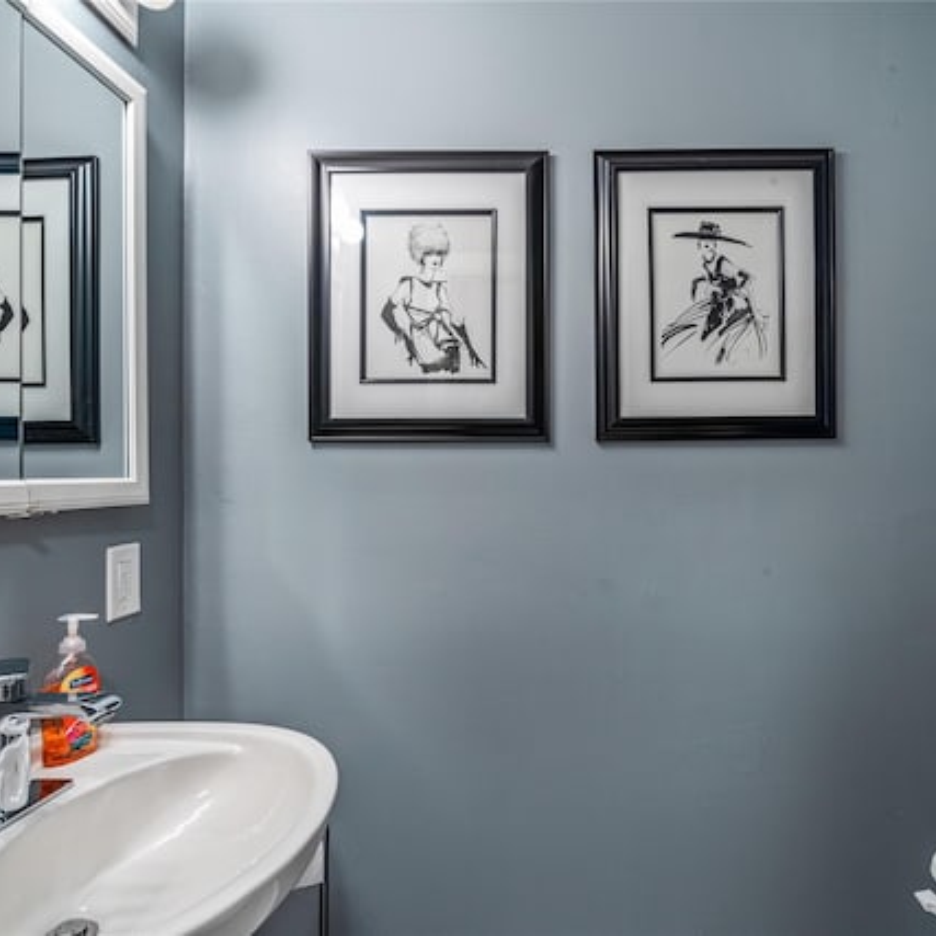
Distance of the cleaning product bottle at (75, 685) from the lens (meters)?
1.02 m.
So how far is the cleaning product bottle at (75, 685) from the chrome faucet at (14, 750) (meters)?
0.16 m.
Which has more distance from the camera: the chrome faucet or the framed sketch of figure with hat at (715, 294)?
The framed sketch of figure with hat.
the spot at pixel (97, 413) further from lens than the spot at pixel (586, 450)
No.
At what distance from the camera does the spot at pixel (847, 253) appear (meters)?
1.35 m.
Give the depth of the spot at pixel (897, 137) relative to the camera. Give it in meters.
1.35 m.
